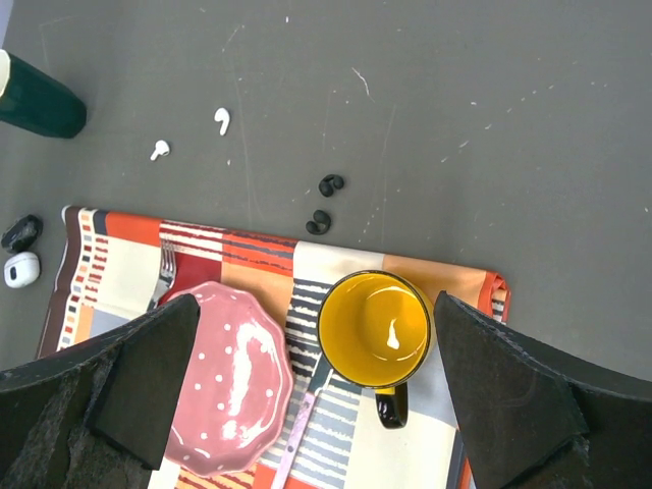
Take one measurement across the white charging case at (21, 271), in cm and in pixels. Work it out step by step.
True size ≈ 4.7 cm
Edge pixels: (21, 253), (21, 286)
Apparent size = 286 - 253 = 33 px
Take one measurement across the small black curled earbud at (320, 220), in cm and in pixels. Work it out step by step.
True size ≈ 2.6 cm
Edge pixels: (312, 233), (326, 214)
Apparent size = √((326 - 312)² + (233 - 214)²) = 24 px
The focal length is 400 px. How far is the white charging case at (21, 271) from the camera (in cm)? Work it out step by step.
Depth = focal length × true size / apparent size = 400 × 4.7 / 33 = 57.0 cm
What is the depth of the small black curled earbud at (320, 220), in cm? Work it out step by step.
Depth = focal length × true size / apparent size = 400 × 2.6 / 24 = 43.3 cm
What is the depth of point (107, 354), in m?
0.088
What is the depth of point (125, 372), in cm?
9.4
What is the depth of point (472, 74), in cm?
39.1
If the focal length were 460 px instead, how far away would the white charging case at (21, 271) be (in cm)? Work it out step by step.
Depth = focal length × true size / apparent size = 460 × 4.7 / 33 = 65.5 cm
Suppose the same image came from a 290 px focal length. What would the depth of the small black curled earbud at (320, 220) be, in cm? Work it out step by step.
Depth = focal length × true size / apparent size = 290 × 2.6 / 24 = 31.4 cm
